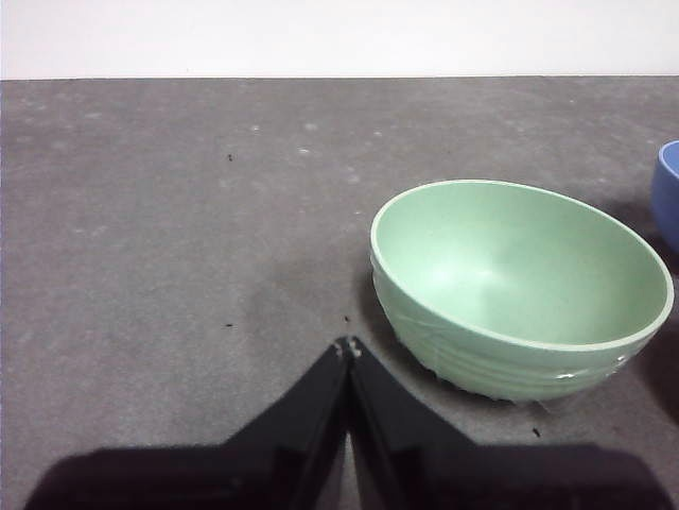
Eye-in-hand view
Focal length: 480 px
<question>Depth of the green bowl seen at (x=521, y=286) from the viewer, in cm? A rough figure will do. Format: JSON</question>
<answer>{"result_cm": 32}</answer>
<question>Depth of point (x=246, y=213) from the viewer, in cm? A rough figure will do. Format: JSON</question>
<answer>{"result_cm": 41}</answer>
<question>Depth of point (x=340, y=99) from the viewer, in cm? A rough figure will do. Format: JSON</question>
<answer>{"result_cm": 68}</answer>
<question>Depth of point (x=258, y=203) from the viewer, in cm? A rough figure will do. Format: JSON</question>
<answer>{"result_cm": 43}</answer>
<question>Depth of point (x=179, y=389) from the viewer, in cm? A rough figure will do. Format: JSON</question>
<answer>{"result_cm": 26}</answer>
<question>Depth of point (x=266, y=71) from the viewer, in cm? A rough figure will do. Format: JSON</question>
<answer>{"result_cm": 75}</answer>
